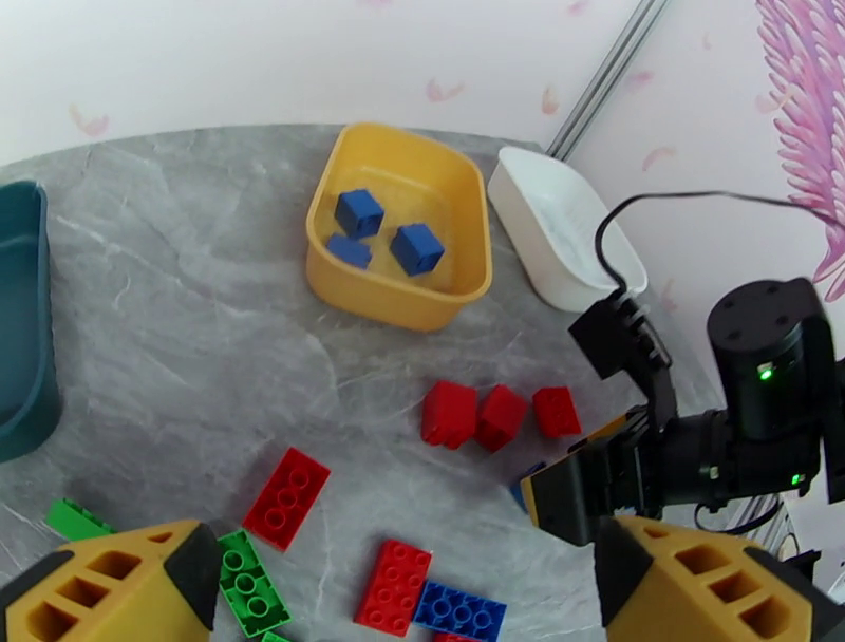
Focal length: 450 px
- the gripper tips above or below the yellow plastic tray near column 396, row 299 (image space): below
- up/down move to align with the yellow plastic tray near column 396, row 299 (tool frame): down: 0.05 meters
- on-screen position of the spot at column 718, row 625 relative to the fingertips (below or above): below
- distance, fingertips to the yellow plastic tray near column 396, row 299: 0.27 meters
